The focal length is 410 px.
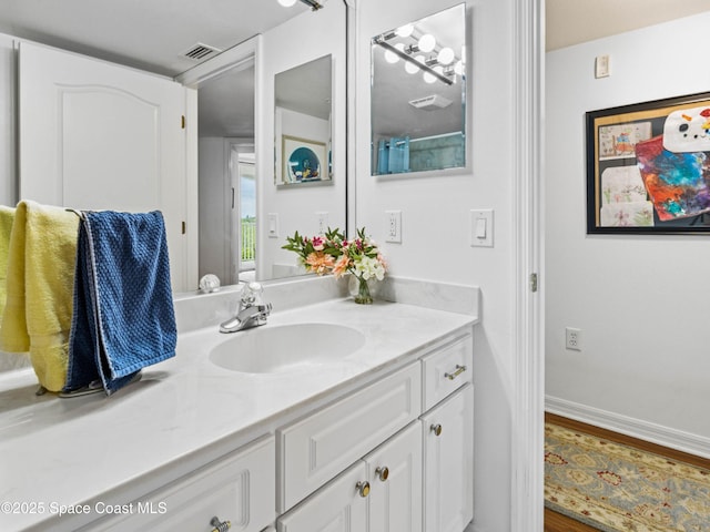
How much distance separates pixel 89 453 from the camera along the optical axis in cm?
55

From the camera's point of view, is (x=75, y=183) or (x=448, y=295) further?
(x=448, y=295)

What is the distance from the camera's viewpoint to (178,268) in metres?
1.18

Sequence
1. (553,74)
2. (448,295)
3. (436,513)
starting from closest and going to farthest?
1. (436,513)
2. (448,295)
3. (553,74)

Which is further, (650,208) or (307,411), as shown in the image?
(650,208)

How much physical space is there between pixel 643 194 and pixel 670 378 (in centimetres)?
95

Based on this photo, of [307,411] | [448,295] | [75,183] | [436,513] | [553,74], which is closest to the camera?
[307,411]

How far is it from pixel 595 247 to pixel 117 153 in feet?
7.58

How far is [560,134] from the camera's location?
235 cm

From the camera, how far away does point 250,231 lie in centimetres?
142

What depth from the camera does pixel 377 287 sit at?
1.65 meters

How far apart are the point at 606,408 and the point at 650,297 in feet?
2.19

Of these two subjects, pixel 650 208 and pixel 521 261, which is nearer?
pixel 521 261

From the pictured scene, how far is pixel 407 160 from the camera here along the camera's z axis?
1.51 m

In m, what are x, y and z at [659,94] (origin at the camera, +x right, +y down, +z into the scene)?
(1.52, -0.85, 2.04)

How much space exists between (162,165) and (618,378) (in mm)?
2436

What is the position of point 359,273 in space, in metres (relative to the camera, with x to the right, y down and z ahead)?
(0.02, 0.03, 1.51)

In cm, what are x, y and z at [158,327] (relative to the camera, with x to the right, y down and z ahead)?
(-40, 12, 82)

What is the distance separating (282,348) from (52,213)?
71 cm

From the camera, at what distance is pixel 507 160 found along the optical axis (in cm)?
129

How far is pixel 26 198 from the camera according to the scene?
89cm

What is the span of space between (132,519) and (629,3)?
8.21 feet

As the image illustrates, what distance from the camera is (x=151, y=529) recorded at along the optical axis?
0.54 m
